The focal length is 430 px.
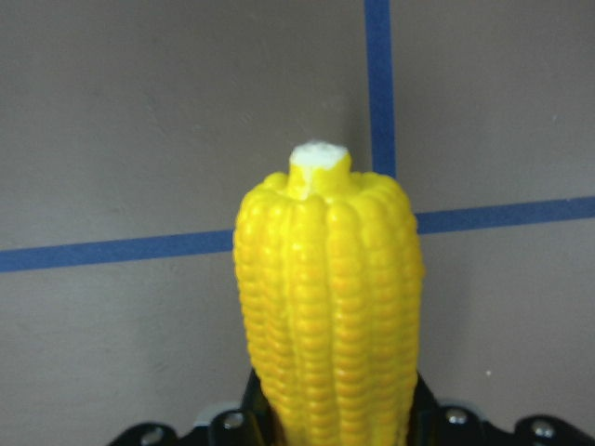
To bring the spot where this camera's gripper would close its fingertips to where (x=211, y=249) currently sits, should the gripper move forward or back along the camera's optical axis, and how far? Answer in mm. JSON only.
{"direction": "forward", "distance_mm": 30}

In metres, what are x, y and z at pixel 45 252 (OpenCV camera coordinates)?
(-0.111, 0.012, 0.188)

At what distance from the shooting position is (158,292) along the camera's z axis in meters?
0.195

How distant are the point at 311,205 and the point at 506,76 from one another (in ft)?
0.391

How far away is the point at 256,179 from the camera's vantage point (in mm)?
183

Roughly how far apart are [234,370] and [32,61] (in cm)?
15.8

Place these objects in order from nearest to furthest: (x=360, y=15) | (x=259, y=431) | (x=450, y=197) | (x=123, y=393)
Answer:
(x=259, y=431), (x=360, y=15), (x=450, y=197), (x=123, y=393)

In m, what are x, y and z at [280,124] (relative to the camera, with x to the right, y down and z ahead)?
(-0.008, -0.041, 0.177)

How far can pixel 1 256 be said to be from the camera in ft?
0.618

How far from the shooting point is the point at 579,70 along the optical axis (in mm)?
175

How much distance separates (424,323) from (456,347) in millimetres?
21

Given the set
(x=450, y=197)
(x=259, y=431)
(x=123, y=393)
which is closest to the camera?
(x=259, y=431)

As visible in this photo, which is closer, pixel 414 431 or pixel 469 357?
pixel 414 431

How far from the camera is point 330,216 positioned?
0.348 feet

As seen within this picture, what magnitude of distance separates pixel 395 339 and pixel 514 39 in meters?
0.134

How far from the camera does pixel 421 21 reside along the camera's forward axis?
168mm

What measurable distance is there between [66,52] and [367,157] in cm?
12.6

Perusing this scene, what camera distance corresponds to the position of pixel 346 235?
0.104 metres

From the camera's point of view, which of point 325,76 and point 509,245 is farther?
point 509,245

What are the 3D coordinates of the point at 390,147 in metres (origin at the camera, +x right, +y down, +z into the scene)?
(0.039, -0.032, 0.181)

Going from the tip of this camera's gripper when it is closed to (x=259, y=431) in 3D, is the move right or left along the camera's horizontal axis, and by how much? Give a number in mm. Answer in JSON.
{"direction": "left", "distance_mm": 22}

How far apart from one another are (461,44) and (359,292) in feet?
0.396

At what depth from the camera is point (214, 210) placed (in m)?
0.186

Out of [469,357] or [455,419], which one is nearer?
[455,419]

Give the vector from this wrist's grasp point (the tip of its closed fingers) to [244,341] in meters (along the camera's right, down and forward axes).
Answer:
(-0.038, -0.003, 0.043)

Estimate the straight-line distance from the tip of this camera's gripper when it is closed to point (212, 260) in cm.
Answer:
7.3

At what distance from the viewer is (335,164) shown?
4.29 inches
